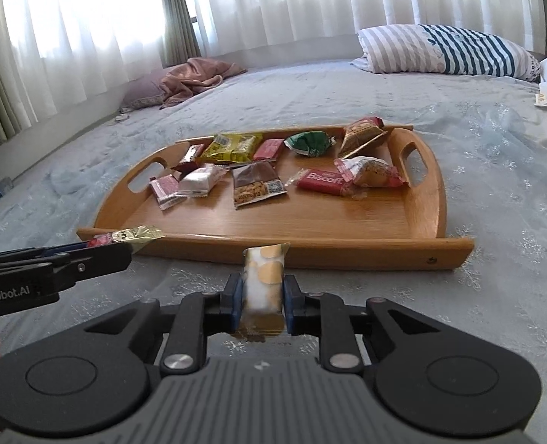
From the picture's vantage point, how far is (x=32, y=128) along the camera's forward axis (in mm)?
750

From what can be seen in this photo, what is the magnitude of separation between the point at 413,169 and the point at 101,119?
1.34 m

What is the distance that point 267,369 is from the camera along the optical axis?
55 millimetres

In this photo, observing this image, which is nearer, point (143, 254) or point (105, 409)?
point (105, 409)

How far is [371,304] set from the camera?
0.09 metres

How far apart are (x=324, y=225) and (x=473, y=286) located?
5.15 inches

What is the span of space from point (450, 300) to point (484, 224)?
3.68 inches

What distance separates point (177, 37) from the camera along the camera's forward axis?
133.3 centimetres

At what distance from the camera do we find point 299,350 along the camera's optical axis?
0.14 meters

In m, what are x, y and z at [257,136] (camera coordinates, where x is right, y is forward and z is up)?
(-0.023, 0.403, 0.126)

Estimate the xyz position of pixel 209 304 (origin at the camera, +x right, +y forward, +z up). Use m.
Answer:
(-0.022, 0.093, -0.028)

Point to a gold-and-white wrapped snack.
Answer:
(264, 285)

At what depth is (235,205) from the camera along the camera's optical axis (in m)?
0.28

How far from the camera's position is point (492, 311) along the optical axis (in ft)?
0.45

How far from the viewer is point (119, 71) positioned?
109.7cm

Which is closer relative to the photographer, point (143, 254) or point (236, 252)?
point (236, 252)

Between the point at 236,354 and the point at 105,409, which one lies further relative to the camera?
the point at 236,354

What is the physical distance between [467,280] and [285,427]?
18.3 centimetres
